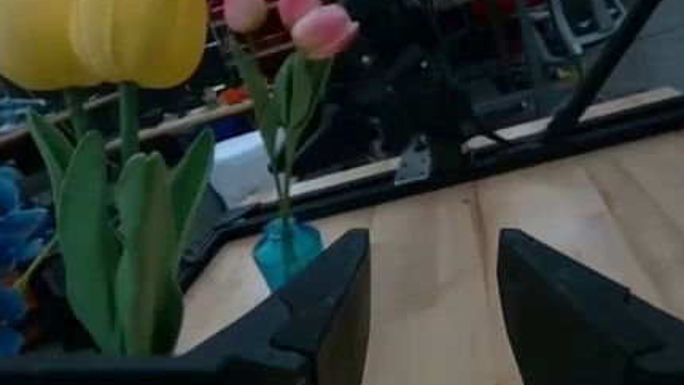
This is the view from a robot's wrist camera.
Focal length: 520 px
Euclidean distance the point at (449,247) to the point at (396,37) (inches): 9.1
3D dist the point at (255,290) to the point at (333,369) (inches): 22.9
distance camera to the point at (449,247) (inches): 21.9
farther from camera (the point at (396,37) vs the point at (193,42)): point at (396,37)
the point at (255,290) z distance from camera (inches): 25.0
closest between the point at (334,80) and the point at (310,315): point at (310,315)
